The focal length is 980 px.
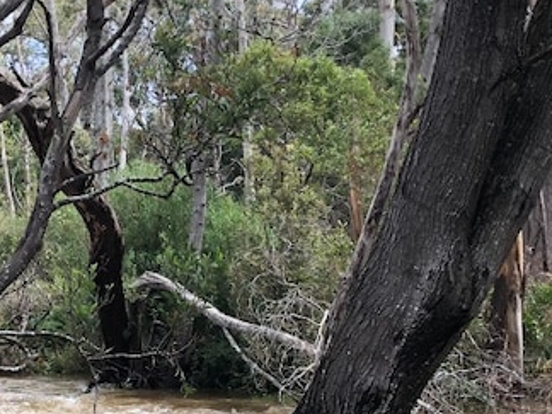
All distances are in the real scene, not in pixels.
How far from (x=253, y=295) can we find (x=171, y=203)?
8.18 feet

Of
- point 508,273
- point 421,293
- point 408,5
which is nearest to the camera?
point 421,293

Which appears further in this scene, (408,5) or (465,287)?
(408,5)

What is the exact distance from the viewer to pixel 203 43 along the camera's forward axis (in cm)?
1244

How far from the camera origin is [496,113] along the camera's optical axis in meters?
4.34

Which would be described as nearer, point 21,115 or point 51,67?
point 51,67

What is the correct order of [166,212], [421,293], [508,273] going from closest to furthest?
1. [421,293]
2. [508,273]
3. [166,212]

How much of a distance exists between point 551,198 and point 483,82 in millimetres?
13023

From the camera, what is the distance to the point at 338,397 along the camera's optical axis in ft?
14.7

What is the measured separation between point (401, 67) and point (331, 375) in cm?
1750

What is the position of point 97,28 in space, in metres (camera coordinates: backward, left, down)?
(-4.52, 0.81, -0.81)

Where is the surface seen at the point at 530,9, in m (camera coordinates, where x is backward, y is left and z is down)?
(-4.57, -1.06, -0.82)

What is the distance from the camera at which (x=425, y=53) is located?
8.41m

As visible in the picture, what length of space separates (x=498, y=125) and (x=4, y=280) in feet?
7.27

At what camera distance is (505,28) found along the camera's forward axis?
4.31m

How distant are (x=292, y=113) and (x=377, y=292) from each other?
6732mm

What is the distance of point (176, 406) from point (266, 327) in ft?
6.69

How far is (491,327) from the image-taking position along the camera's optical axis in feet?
36.9

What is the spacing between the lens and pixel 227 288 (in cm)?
1173

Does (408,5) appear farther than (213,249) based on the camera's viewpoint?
No

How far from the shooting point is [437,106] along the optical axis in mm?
4428

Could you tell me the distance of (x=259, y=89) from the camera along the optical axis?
28.8 ft

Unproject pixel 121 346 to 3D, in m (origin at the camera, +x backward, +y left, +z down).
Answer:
(-11.70, 1.85, 1.68)
